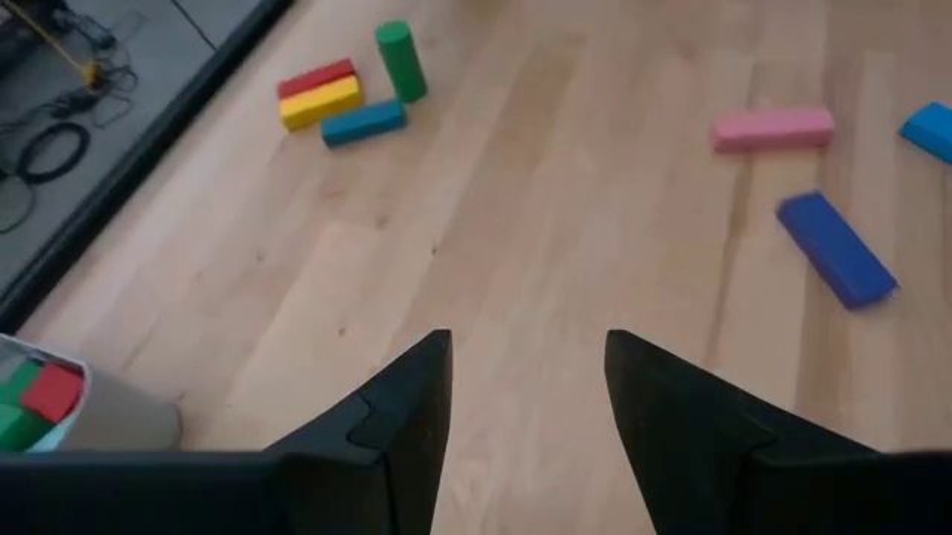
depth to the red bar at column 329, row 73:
17.7 in
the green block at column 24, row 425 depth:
11.9 in
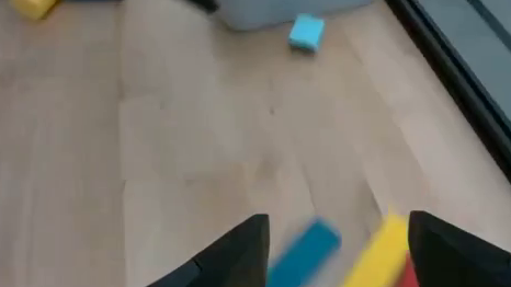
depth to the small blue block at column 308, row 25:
14.4 in
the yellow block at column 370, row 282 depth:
8.9 in
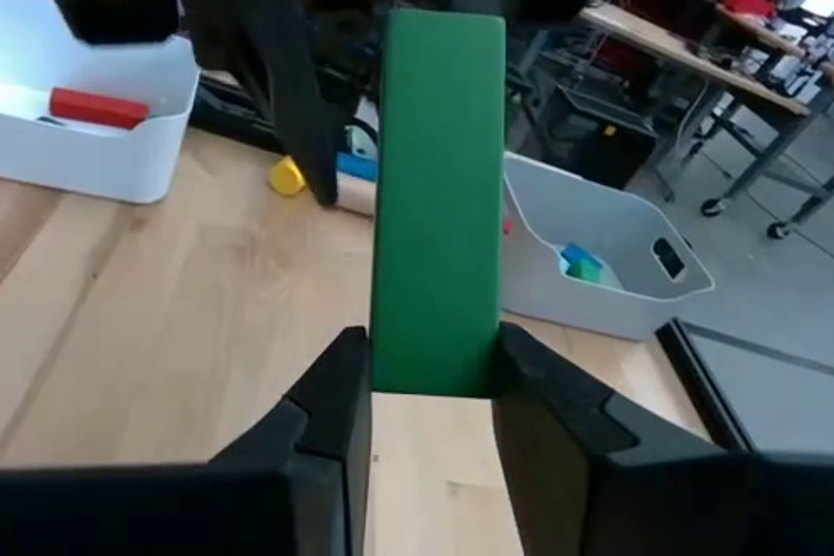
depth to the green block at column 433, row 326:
4.1 in
